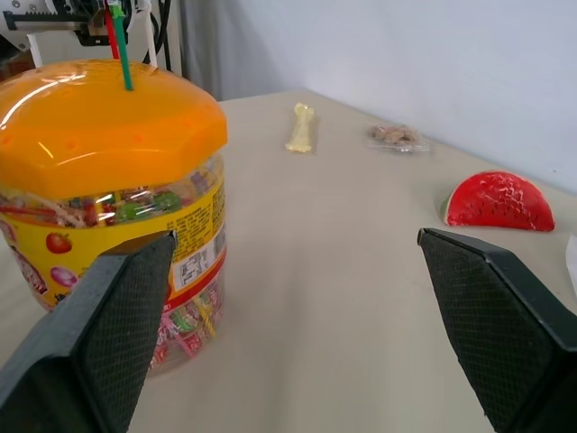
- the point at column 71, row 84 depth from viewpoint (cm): 18.4
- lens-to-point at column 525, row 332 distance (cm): 6.1
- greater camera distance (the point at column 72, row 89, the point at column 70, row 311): point at column 72, row 89
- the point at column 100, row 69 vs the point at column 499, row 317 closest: point at column 499, row 317
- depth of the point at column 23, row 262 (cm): 20.3
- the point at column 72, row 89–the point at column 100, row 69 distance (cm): 3.2
